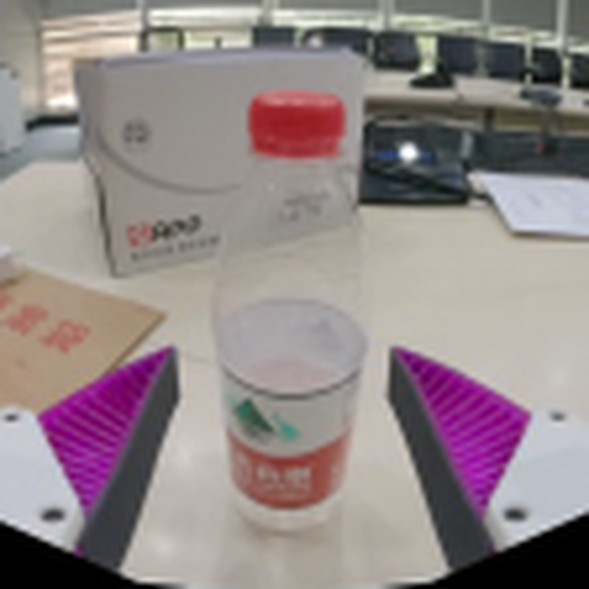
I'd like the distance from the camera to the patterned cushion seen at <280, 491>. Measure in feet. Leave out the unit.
not visible
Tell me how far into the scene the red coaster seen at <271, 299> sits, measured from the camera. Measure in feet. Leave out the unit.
can't see any red coaster
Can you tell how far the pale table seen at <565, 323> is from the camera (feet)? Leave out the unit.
1.3
